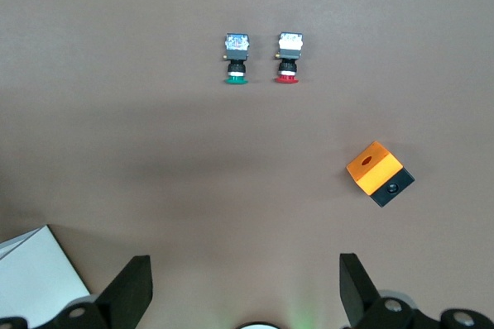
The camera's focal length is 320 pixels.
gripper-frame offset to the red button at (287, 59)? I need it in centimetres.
right 4.8, then up 15.2, then forward 37.2
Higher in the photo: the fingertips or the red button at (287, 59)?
the red button at (287, 59)
